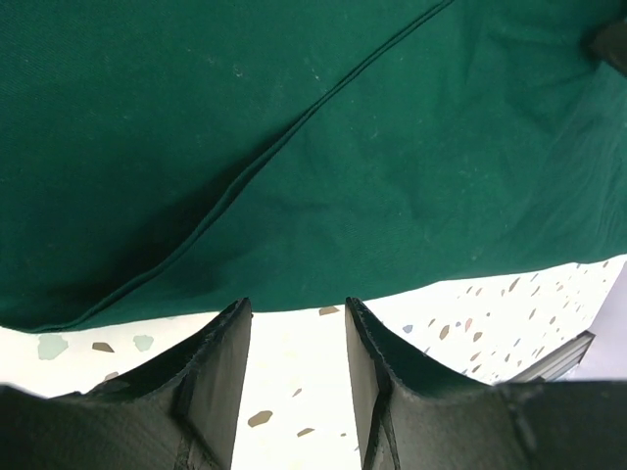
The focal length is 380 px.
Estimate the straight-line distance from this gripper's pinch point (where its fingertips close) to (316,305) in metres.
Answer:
0.075

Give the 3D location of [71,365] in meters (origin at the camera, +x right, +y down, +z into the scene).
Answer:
(-0.108, 0.055, 0.164)

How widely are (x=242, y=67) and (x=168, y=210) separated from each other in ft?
0.211

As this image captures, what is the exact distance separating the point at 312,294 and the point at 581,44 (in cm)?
22.9

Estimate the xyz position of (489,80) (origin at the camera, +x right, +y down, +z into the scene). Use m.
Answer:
(0.099, -0.092, 0.221)

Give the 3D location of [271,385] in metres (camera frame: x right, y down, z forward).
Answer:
(-0.032, 0.096, 0.250)

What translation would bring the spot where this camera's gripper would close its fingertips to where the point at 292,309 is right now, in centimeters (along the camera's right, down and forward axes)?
(-0.8, 1.7, 7.1)

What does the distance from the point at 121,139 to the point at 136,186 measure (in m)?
0.018

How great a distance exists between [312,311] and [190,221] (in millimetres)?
105

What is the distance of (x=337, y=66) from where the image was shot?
0.172 m

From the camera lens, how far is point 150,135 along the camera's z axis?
0.141 meters

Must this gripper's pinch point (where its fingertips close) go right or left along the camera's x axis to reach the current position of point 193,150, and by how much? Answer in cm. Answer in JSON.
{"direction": "left", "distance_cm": 4.2}

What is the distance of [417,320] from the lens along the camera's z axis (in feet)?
1.059

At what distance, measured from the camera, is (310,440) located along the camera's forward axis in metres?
0.310

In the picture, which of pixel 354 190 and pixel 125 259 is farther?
pixel 354 190

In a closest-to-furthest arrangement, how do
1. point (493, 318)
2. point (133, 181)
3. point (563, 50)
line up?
point (133, 181) < point (563, 50) < point (493, 318)

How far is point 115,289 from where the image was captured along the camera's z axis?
0.158 metres

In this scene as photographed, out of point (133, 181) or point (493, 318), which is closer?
point (133, 181)

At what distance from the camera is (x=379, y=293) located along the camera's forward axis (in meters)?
0.240

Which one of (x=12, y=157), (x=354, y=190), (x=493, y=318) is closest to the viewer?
(x=12, y=157)

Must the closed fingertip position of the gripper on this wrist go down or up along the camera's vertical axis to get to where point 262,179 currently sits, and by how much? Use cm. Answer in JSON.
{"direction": "up", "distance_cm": 5.0}

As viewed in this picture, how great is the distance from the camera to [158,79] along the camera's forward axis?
13.4 cm

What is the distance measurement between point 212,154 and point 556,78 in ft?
0.716

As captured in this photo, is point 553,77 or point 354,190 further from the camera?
point 553,77

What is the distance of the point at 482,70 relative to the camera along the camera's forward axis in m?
0.220

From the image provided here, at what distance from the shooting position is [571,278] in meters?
0.524

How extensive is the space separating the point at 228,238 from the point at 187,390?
0.345ft
